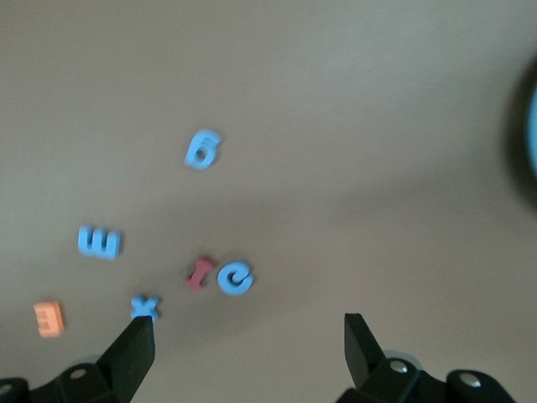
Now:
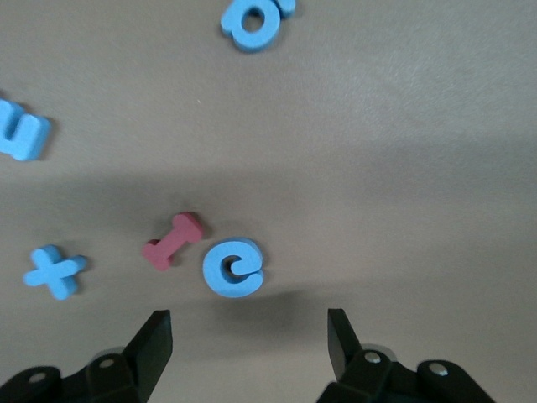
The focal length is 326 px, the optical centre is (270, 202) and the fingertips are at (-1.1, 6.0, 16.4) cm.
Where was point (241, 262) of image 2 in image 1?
[237, 273]
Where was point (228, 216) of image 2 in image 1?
[224, 251]
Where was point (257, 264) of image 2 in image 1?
[246, 272]
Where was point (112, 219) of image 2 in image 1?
[165, 272]
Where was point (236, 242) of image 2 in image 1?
[232, 263]
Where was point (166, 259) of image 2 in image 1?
[198, 285]
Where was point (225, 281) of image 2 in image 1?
[231, 287]
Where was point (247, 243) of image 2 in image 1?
[238, 262]
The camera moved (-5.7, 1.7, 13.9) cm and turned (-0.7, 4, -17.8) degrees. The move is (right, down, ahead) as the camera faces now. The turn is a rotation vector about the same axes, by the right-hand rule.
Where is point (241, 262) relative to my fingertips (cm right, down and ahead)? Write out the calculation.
In image 1: (237, 273)
Lens distortion: small
Without the rotation = (237, 273) rotated by (0.7, -4, 17.8) degrees = (194, 253)
Parallax in x = 194 − 241 = -47 px
Pixels from centre = 194 − 270 = -76 px
Depth = (focal length × move right − pixels from centre × move ahead) ÷ parallax = (326 × (-5.7) − (-76) × 13.9) ÷ (-47) = (-1858.2 − (-1056.4)) ÷ (-47) = -801.8 ÷ (-47) = 17.1 cm
Right of the camera = (x − centre x) × depth ÷ focal length = (241 − 270) × 17.1 ÷ 326 = -1.5 cm
Down from the camera = (y − centre y) × depth ÷ focal length = (262 − 202) × 17.1 ÷ 326 = 3.1 cm
Offset = (right, down, depth) − fingertips = (-1.5, 3.1, 17.1) − (-1.1, 6.0, 16.4) = (-0.4, -2.9, 0.7) cm
Between the fingers? no
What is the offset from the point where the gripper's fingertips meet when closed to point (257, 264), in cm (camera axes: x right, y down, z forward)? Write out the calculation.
In image 1: (246, 272)
Lens distortion: small
Without the rotation = (246, 272) rotated by (0.7, -4, 17.8) degrees = (204, 254)
Parallax in x = 204 − 257 = -53 px
Pixels from centre = 204 − 270 = -66 px
Depth = (focal length × move right − pixels from centre × move ahead) ÷ parallax = (326 × (-5.7) − (-66) × 13.9) ÷ (-53) = (-1858.2 − (-917.4)) ÷ (-53) = -940.8 ÷ (-53) = 17.8 cm
Right of the camera = (x − centre x) × depth ÷ focal length = (257 − 270) × 17.8 ÷ 326 = -0.7 cm
Down from the camera = (y − centre y) × depth ÷ focal length = (264 − 202) × 17.8 ÷ 326 = 3.4 cm
Offset = (right, down, depth) − fingertips = (-0.7, 3.4, 17.8) − (-1.1, 6.0, 16.4) = (0.4, -2.6, 1.4) cm
Between the fingers? no
